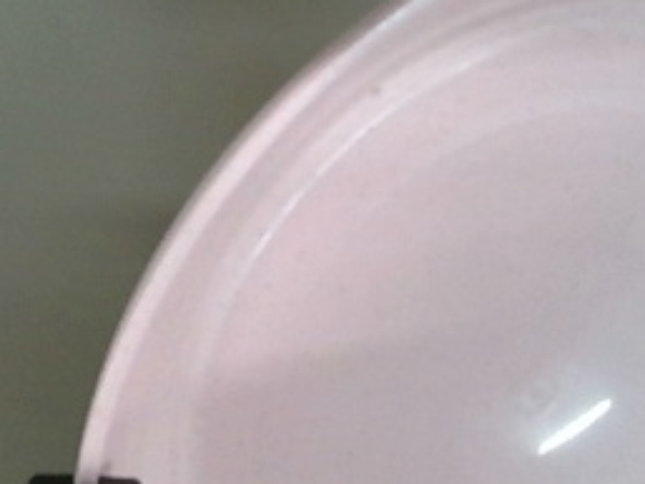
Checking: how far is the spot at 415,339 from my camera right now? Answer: 19.8 cm from the camera.
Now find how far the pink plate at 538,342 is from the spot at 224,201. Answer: Somewhere around 8.4 cm.
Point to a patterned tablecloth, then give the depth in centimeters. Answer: The camera can't see the patterned tablecloth from here.
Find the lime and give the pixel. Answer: I'd need a view that shows the lime, and this one doesn't.
